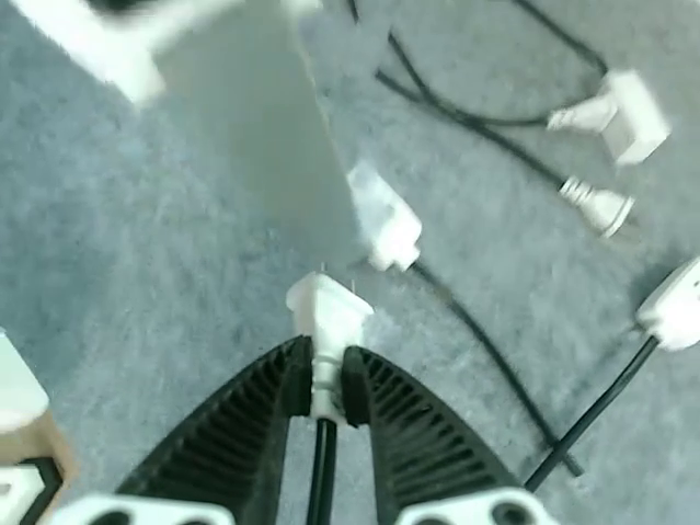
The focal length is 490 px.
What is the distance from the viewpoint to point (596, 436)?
23.9 cm

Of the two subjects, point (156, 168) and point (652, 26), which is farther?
point (652, 26)

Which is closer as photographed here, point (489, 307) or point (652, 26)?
point (489, 307)

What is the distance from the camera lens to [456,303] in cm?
25.6

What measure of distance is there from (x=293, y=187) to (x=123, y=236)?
6.74 inches

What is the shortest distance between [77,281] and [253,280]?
8.2 centimetres

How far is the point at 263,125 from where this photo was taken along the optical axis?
97 millimetres

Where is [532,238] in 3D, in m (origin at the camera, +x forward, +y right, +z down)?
(0.276, 0.103, -0.014)

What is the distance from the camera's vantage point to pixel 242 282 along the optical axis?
0.249 metres

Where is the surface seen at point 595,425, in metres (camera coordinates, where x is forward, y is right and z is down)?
(0.241, 0.121, 0.080)

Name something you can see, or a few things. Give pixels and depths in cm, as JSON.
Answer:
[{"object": "plug", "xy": [326, 309], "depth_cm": 14.3}, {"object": "socket", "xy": [383, 221], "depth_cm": 24.8}]

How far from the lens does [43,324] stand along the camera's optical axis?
0.762 feet

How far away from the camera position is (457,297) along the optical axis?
258mm

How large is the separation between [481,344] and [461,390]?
2.6cm

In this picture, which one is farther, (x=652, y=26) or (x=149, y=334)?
(x=652, y=26)

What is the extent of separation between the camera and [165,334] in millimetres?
236

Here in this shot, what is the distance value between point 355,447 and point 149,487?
0.522ft

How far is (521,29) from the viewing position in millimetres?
337
